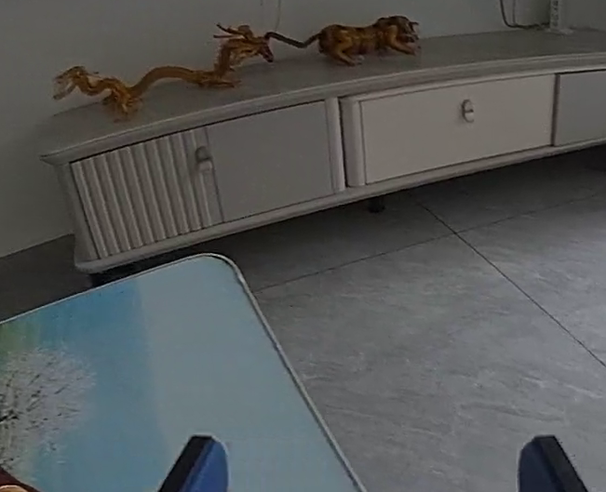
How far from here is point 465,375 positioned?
959 millimetres

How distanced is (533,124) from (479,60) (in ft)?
0.788

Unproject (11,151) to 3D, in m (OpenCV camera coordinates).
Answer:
(-0.732, -0.246, 1.288)

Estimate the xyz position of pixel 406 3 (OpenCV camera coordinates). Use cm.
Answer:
(26.3, -66.5, 144.1)

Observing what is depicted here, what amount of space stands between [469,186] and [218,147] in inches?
30.46

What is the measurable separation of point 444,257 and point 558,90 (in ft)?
1.855

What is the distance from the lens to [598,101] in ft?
4.648

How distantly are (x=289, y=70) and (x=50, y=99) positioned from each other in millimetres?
582

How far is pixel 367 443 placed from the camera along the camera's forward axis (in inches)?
33.84

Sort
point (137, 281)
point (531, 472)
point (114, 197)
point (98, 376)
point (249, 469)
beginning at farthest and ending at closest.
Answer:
point (114, 197)
point (137, 281)
point (98, 376)
point (249, 469)
point (531, 472)

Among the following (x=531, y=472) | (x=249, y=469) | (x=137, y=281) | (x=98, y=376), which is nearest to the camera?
(x=531, y=472)

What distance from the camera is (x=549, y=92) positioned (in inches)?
53.73

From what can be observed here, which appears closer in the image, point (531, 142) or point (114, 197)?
point (114, 197)

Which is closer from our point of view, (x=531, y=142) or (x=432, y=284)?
(x=432, y=284)

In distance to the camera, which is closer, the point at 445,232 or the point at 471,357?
the point at 471,357

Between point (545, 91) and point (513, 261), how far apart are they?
485mm

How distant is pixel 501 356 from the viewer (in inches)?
38.70

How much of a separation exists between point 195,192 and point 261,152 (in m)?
0.162

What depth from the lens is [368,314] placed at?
3.742 feet

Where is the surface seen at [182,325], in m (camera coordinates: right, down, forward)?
(-0.092, 0.059, 0.425)

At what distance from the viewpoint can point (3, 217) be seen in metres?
1.361

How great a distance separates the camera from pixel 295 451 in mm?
311

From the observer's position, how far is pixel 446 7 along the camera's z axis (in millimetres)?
1482
